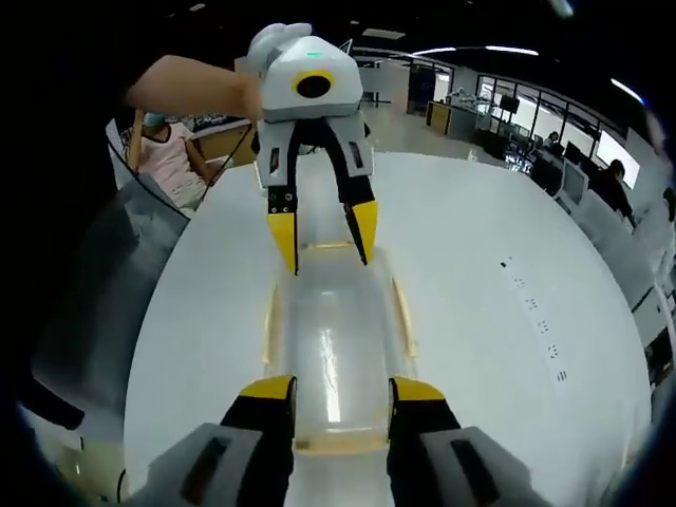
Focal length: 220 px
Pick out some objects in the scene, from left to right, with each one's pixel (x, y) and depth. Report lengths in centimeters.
office desk: [216, 142], 145.6 cm
clear plastic container: [339, 325], 24.6 cm
office desk: [438, 114], 368.2 cm
office desk: [462, 126], 344.9 cm

